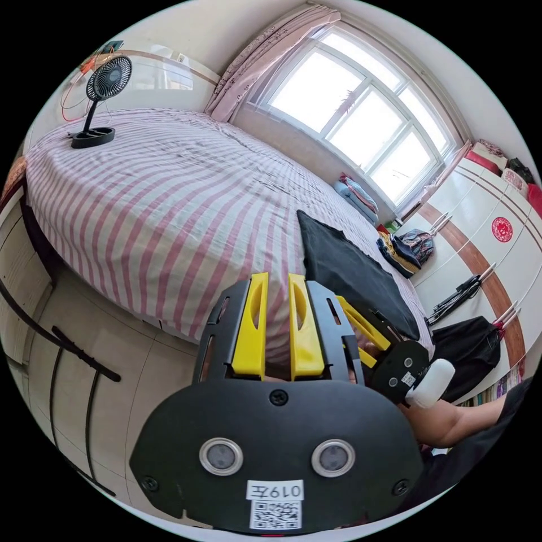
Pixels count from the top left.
Operator: Please report the distance between the lens and point <176, 293>. (in cm) Roughly is fine. Reply in plain English.
Robot: Estimated at 32 centimetres.
Operator: Report the depth value at point <155, 152>. (in cm) Roughly is fine. Reply in plain English.
Robot: Around 45 centimetres.
Operator: Is distance camera to point <199, 165> smaller than 30 centimetres? Write 1 for yes and 0 for no.
Robot: 0
Operator: whats closer to the camera point <188, 241> or point <371, 230>
Reply in plain English.
Robot: It looks like point <188, 241> is nearer.
Operator: Estimate, in the real 3D scene, the distance from point <199, 165> to point <274, 333>. (in cm) Roughly is fine. Reply in plain English.
Robot: It comes to 73 centimetres.
Operator: Is point <274, 333> or point <163, 362> the nearer one? Reply in plain English.
Robot: Looks like point <274, 333>.
Operator: What distance is there between point <176, 293> and point <188, 241> (cm)? Roughly is fine. Reply in plain English.
Robot: 12 centimetres
Operator: Point <163, 362> from point <371, 230>, distance (cm)? Roughly is fine. Reply in plain English.
Robot: Roughly 262 centimetres.
